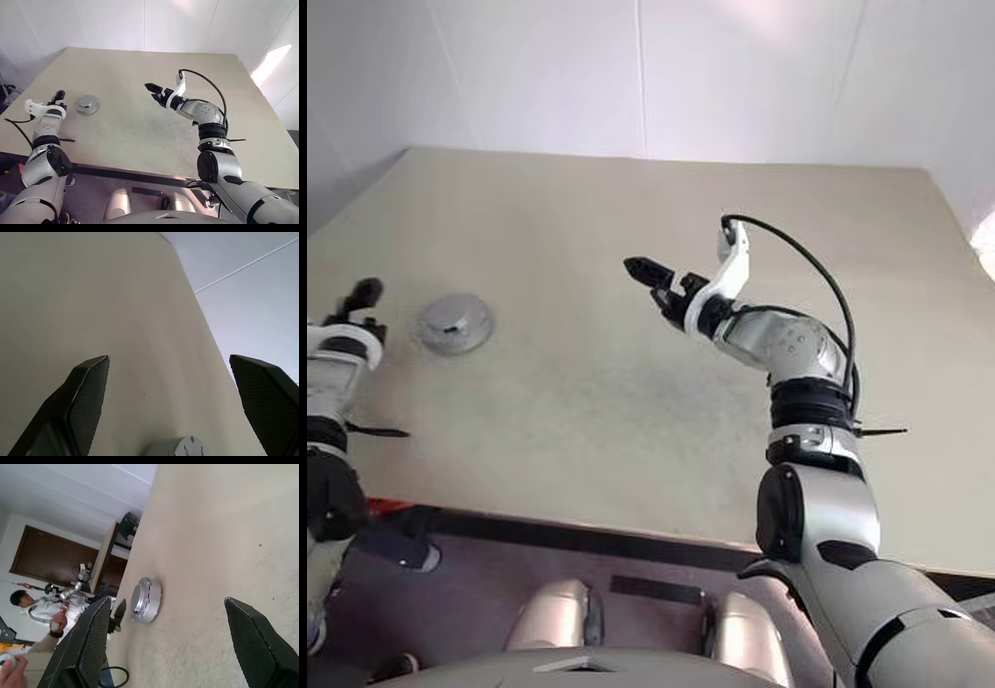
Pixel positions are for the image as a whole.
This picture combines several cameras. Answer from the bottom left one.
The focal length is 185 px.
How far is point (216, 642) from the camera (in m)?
0.22
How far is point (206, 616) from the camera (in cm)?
24.5
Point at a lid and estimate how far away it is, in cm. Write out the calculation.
Position in the image: (146, 600)
Opposite edges: (142, 622), (149, 578)
Span in pixels = √((149 - 142)² + (622 - 578)²) = 45 px
Physical span ≈ 9.3 cm
Depth = focal length · physical span / span in pixels = 185 · 9.3 / 45 = 38.2 cm
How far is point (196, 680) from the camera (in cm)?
22.8
